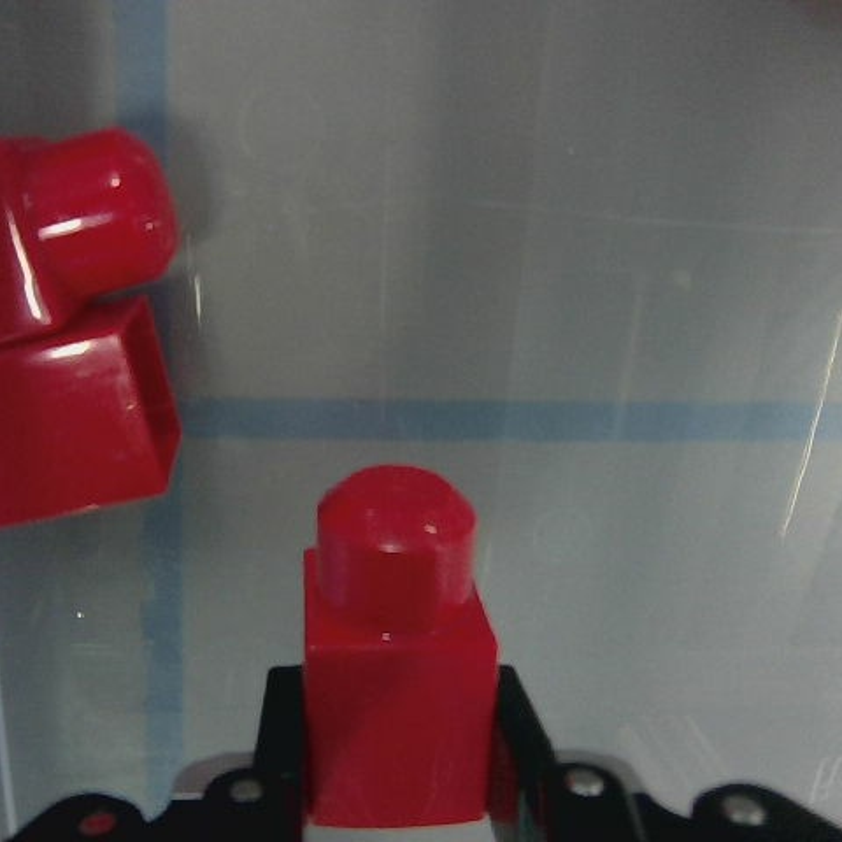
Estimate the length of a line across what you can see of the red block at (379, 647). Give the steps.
Actual size ≈ 3.1 cm
Endpoints: (306, 647), (495, 647)
Size in pixels = 495 − 306 = 189 px
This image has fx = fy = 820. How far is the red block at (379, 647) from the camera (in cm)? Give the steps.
Depth = focal length × actual size ÷ size in pixels = 820 × 3.1 ÷ 189 = 13.4 cm
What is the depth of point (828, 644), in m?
0.246
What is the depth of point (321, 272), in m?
0.189
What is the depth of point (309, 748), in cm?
13.6
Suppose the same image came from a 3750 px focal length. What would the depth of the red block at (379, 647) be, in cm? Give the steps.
Depth = focal length × actual size ÷ size in pixels = 3750 × 3.1 ÷ 189 = 61.5 cm
